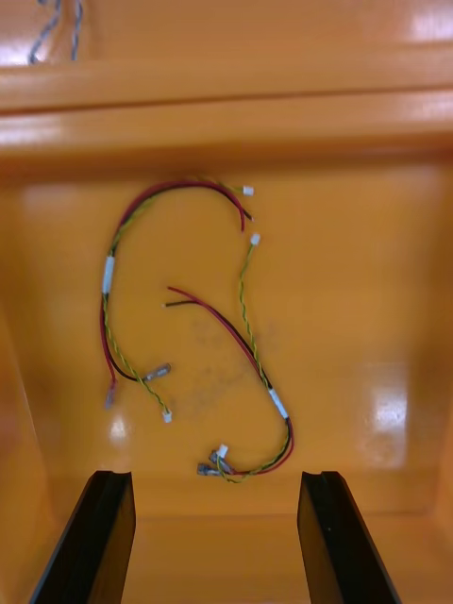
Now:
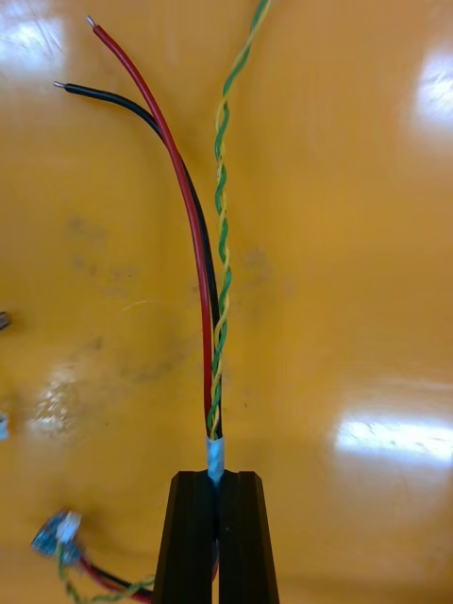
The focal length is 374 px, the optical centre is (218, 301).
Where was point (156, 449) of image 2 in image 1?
[240, 415]
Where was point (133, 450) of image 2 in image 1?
[230, 417]
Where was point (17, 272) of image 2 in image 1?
[170, 346]
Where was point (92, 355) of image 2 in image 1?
[206, 376]
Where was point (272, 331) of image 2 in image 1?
[284, 352]
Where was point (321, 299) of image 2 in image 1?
[303, 334]
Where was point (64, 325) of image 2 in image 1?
[192, 365]
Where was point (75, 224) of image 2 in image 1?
[193, 323]
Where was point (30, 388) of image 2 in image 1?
[179, 396]
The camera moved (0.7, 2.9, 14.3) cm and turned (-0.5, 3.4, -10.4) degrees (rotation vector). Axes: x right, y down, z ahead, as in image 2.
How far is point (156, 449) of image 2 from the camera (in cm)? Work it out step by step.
Match in image 1: (240, 415)
Lens distortion: small
Without the rotation = (240, 415) rotated by (0.5, -3.4, 10.4) degrees = (197, 412)
Shift in x = 197 − 156 = 41 px
Pixels from centre = 197 − 218 = -21 px
Depth = (focal length × move right − pixels from centre × move ahead) ÷ shift = (374 × 0.7 − (-21) × 14.3) ÷ 41 = (261.8 − (-300.3)) ÷ 41 = 562.1 ÷ 41 = 13.7 cm
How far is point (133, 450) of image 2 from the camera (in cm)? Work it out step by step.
Match in image 1: (230, 417)
Lens distortion: small
Without the rotation = (230, 417) rotated by (0.5, -3.4, 10.4) degrees = (187, 412)
Shift in x = 187 − 133 = 54 px
Pixels from centre = 187 − 218 = -31 px
Depth = (focal length × move right − pixels from centre × move ahead) ÷ shift = (374 × 0.7 − (-31) × 14.3) ÷ 54 = (261.8 − (-443.3)) ÷ 54 = 705.1 ÷ 54 = 13.1 cm
